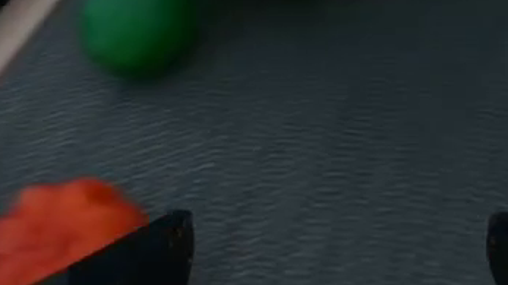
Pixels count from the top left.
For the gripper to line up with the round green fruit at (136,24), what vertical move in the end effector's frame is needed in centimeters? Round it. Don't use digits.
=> three centimetres up
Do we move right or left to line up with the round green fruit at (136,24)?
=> left
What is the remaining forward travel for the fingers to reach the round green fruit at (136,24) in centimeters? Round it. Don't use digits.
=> nineteen centimetres
